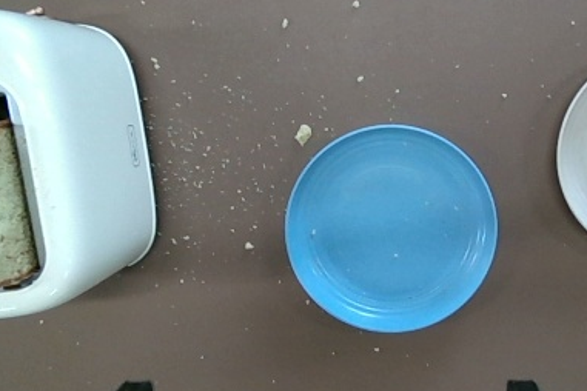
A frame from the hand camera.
Query: Suppose a robot must pull the blue plate located at (390,211), not push it, so it ends up further off-centre in the image. Which side of the blue plate located at (390,211) should the gripper hold, right or left?
Result: right
Query: Which way should the blue plate located at (390,211) slide to get closer to the centre of the photo, right or left?
Result: left
